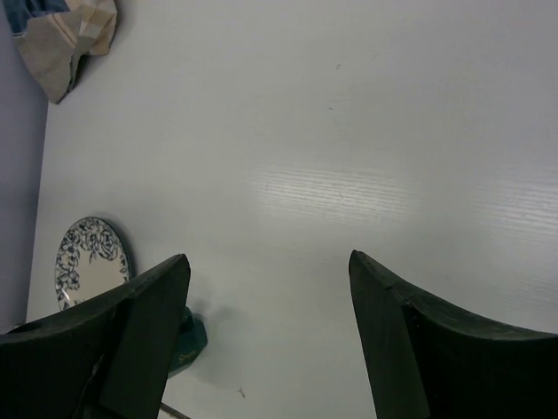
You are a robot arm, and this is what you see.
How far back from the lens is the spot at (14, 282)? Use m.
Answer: 0.745 m
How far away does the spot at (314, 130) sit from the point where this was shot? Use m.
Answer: 0.422 m
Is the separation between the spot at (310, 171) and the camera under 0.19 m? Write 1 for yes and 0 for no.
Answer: 0
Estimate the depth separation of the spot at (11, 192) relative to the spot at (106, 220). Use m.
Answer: 0.098 m
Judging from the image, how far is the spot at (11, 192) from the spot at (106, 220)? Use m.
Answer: 0.270 m
